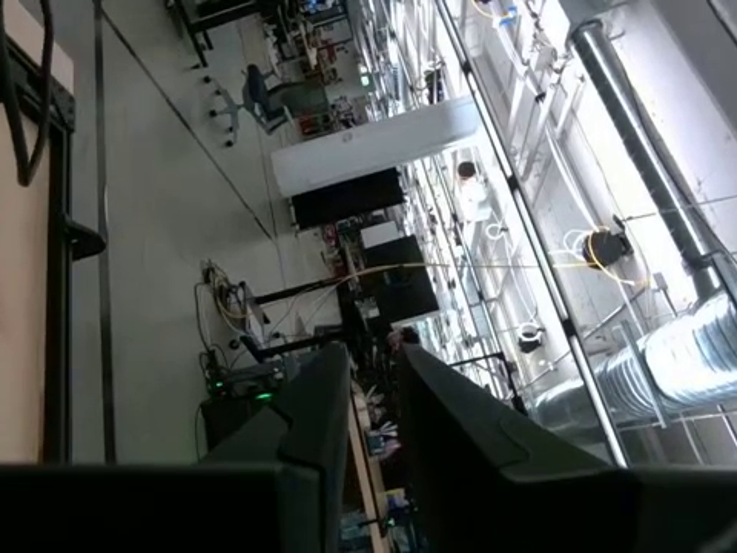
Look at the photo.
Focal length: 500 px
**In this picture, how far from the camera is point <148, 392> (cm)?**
241

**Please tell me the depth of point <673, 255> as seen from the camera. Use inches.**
138

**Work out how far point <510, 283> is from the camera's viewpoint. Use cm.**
561

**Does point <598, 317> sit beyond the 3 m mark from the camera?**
Yes.

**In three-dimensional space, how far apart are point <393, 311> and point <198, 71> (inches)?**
123

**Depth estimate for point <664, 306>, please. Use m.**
3.70

